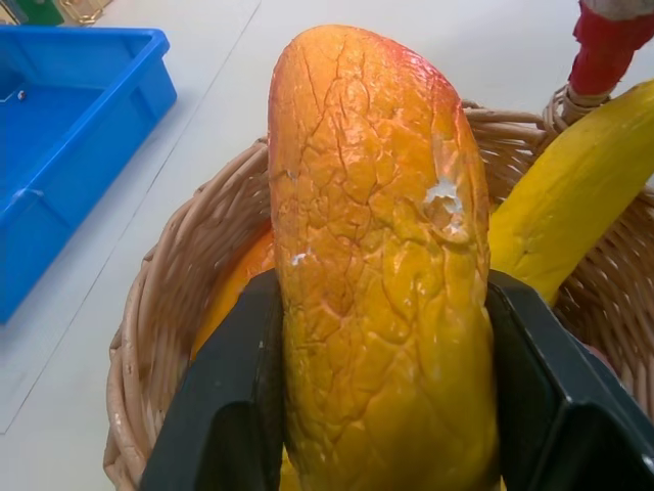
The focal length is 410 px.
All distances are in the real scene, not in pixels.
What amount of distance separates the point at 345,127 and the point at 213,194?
4.22 inches

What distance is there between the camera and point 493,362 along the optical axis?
7.0 centimetres

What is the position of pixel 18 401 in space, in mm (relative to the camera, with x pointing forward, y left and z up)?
(249, 193, -97)

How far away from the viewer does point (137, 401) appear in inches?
4.92

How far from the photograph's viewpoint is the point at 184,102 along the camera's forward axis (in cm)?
39.2

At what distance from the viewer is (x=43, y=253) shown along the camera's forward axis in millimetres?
289

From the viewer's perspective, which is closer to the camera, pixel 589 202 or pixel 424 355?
pixel 424 355

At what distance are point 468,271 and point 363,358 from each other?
2.3 cm

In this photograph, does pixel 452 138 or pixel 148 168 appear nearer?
pixel 452 138

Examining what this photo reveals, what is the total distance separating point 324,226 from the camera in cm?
7.0

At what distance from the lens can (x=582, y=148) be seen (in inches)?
5.28

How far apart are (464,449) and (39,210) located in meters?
0.31

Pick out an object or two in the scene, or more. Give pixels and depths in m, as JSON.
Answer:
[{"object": "orange-yellow mango", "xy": [379, 266], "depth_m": 0.066}]

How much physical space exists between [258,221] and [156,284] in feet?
0.19

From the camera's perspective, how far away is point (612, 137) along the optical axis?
0.13 m

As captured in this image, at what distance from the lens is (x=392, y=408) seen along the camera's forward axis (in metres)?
0.06

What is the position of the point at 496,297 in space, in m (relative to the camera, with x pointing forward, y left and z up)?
(0.074, -0.031, -0.009)

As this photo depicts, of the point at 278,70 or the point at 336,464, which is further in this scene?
the point at 278,70
